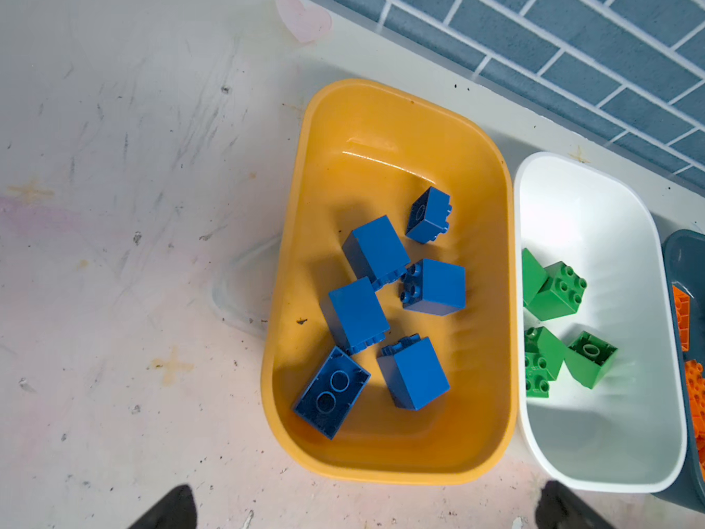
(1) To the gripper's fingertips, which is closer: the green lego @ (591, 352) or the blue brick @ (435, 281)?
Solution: The blue brick.
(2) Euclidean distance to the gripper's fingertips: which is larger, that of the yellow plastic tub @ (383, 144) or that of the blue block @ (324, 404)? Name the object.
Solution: The yellow plastic tub.
